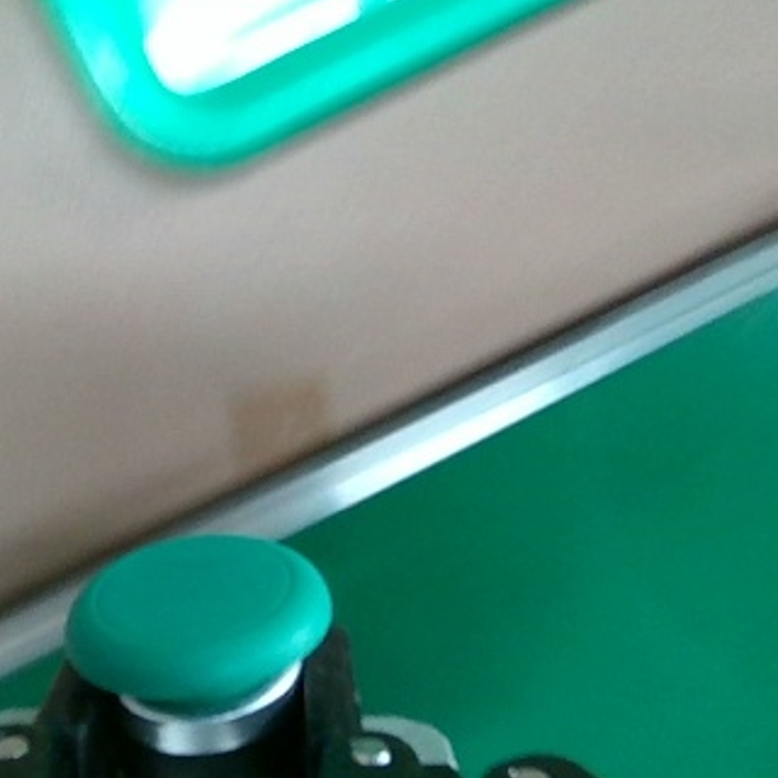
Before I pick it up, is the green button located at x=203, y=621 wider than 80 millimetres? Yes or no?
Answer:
no
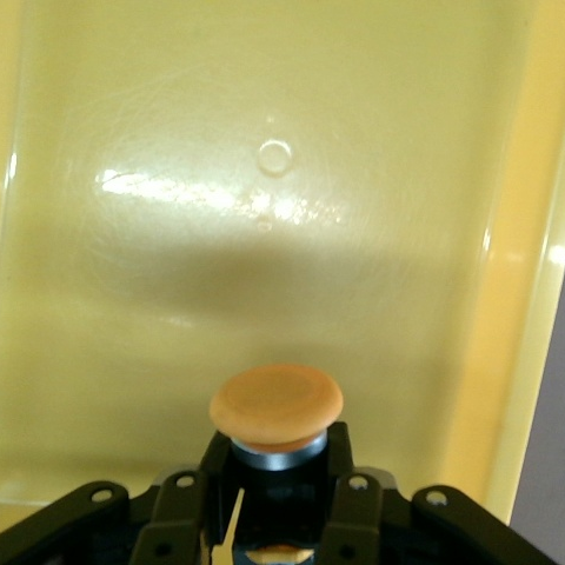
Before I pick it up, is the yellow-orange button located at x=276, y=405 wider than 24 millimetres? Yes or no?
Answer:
yes
